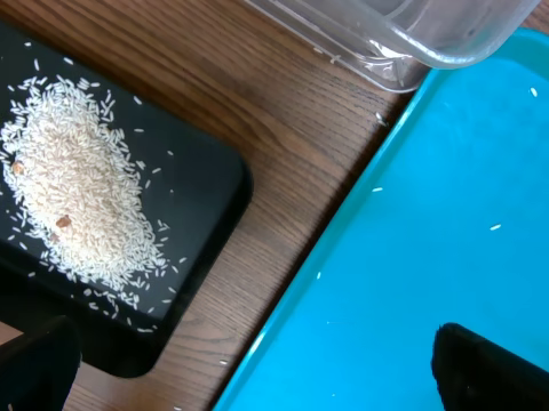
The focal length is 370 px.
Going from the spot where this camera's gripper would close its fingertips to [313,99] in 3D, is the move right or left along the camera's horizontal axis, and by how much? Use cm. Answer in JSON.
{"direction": "right", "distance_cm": 3.1}

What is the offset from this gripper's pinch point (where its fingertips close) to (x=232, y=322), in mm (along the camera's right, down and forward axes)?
(-28, 59, 197)

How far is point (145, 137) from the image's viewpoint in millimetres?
249

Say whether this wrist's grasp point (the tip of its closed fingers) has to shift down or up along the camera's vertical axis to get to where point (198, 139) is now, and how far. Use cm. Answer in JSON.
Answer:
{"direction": "up", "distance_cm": 7.8}

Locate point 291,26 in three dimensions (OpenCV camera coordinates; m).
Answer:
(0.010, -0.111, 0.231)

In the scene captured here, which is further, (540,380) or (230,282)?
(230,282)

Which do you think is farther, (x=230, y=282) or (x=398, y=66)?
(x=230, y=282)

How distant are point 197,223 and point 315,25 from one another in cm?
15.2

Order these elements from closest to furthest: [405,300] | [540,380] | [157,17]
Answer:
[540,380] < [157,17] < [405,300]

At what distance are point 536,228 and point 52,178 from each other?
1.128 ft

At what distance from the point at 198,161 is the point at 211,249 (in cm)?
6.6

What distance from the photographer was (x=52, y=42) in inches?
9.27

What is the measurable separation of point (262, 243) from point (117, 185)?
0.112 m

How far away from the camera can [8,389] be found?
67 millimetres

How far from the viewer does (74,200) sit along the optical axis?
10.29 inches

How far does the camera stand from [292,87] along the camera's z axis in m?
0.242

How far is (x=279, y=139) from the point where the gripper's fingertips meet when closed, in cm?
17.6

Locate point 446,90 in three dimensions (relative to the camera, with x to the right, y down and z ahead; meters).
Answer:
(0.109, -0.073, 0.240)

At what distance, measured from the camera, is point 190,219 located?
10.45 inches

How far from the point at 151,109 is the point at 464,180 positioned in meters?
0.216

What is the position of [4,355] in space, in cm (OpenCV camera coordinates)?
(-5.2, 2.9, 6.8)

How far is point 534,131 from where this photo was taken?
0.809 ft

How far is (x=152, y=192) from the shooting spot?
0.851ft

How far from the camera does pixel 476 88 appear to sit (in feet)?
0.786

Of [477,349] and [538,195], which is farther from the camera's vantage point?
[538,195]

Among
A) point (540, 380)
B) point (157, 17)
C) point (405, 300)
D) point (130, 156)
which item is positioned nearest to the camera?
point (540, 380)

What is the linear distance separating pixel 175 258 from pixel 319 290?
111mm
